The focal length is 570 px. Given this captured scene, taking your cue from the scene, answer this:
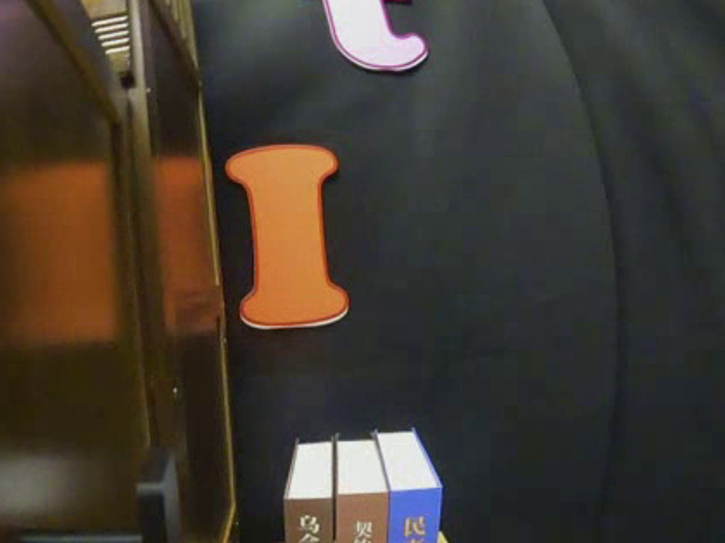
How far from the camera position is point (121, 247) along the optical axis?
30.6cm

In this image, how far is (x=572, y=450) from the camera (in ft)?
2.877

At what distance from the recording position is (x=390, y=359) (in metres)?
0.868

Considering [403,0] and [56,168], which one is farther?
[403,0]

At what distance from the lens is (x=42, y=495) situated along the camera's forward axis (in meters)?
0.142

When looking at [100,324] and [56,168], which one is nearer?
[56,168]

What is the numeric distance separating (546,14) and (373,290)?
73.8 cm

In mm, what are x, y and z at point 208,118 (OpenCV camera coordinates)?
(-235, -292, 858)

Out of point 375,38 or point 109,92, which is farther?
point 375,38

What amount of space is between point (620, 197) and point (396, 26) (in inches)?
20.04

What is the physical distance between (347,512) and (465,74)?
2.758 ft

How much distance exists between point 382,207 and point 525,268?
0.855 ft

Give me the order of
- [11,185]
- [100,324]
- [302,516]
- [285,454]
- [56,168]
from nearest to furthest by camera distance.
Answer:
[11,185], [56,168], [100,324], [302,516], [285,454]

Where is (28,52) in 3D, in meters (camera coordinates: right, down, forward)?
(-0.118, -0.103, 0.171)

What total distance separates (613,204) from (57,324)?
93.9cm

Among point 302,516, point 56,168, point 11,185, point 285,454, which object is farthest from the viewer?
point 285,454

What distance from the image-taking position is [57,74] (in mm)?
210

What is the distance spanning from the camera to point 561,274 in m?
0.902

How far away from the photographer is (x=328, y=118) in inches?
35.17

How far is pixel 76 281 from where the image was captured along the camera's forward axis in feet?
0.706

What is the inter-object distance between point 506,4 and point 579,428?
87.9 centimetres

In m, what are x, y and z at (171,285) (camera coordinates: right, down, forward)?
(-0.131, 0.010, 0.366)

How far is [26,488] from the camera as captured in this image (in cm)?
13.2
